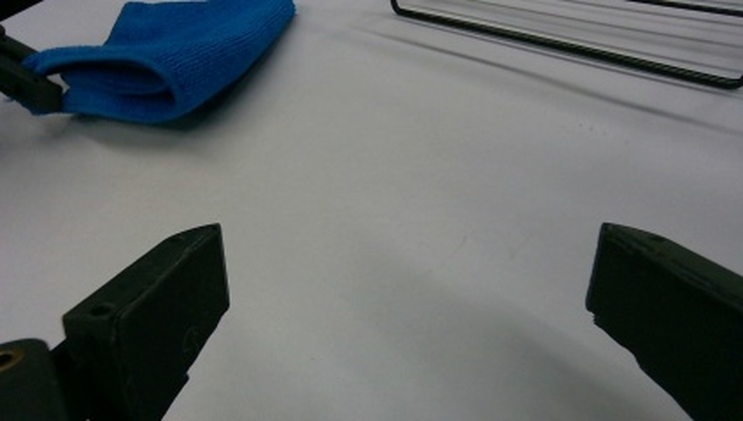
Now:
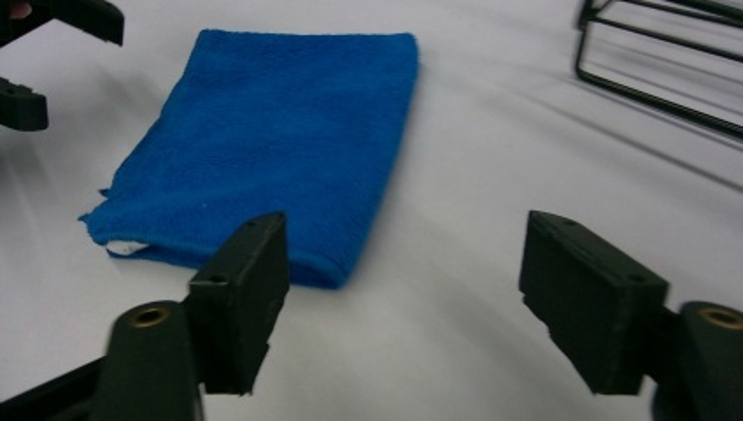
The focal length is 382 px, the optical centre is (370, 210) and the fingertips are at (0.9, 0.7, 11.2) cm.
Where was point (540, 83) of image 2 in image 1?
[371, 20]
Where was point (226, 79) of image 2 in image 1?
[145, 34]
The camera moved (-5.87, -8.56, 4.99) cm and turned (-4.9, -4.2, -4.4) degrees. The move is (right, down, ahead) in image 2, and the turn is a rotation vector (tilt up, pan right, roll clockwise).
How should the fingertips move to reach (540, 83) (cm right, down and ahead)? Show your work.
Same point in image 1: (371, 20)
Lens distortion: small
With the camera's turn undone = (371, 20) rotated by (4.9, 4.2, 4.4) degrees = (416, -22)
Parallax in x = 416 − 540 = -124 px
Pixels from centre = 416 − 370 = 46 px
Depth = (focal length × move right − pixels from centre × move ahead) ÷ parallax = (382 × (-5.87) − 46 × 4.99) ÷ (-124) = (-2242.34 − 229.54) ÷ (-124) = -2471.88 ÷ (-124) = 19.9 cm
Right of the camera = (x − centre x) × depth ÷ focal length = (540 − 370) × 19.9 ÷ 382 = 8.9 cm
Down from the camera = (y − centre y) × depth ÷ focal length = (83 − 210) × 19.9 ÷ 382 = -6.6 cm
Offset = (right, down, depth) − fingertips = (8.9, -6.6, 19.9) − (0.9, 0.7, 11.2) = (8.0, -7.3, 8.7) cm
Would the fingertips close on that exact spot? no
